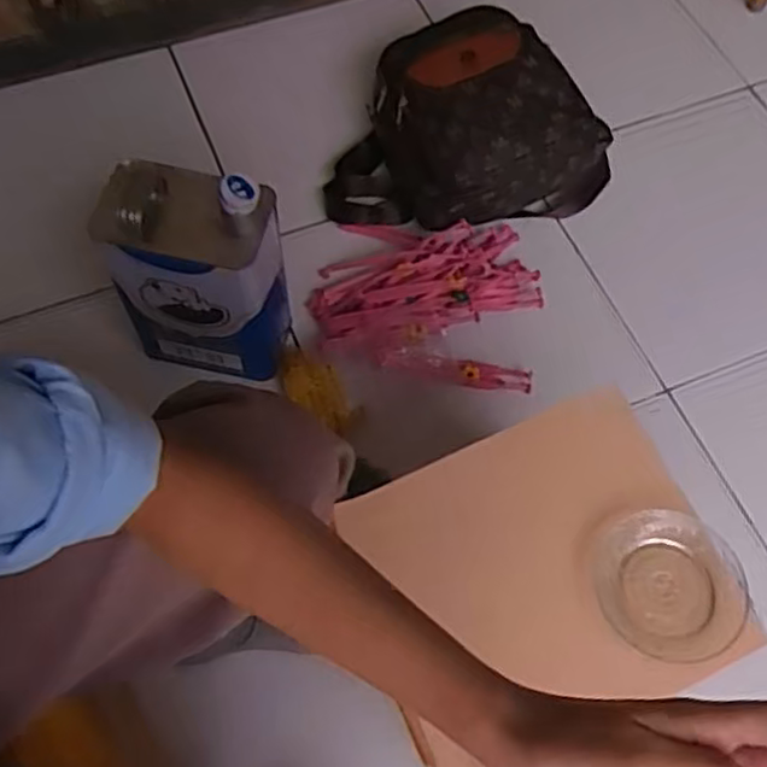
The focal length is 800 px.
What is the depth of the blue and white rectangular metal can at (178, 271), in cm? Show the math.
Edge pixels: (191, 169), (191, 368)
Real size ~ 21.9 cm
Apparent size = 368 - 169 = 199 px
Depth = focal length * real size / apparent size = 800 * 21.9 / 199 = 88.0 cm
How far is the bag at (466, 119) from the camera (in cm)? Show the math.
Edge pixels: (325, 183), (609, 182)
Real size ~ 37.3 cm
Apparent size = sqrt((609 - 325)**2 + (183 - 182)**2) = 284 px
Depth = focal length * real size / apparent size = 800 * 37.3 / 284 = 105.1 cm
